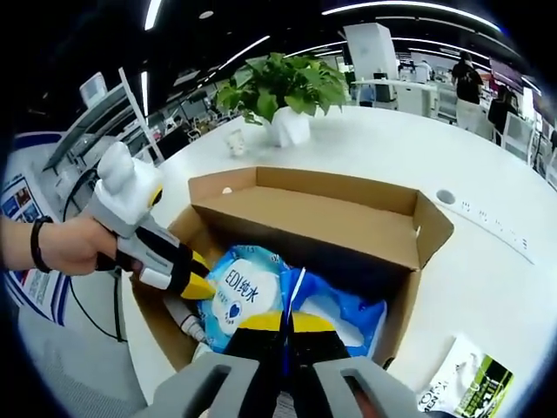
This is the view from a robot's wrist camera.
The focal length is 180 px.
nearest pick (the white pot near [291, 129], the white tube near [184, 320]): The white tube.
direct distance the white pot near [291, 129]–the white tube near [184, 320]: 20.8 inches.
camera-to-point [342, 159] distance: 15.9 inches.
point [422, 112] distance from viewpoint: 70.6 inches.
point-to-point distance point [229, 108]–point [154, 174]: 15.9 inches.
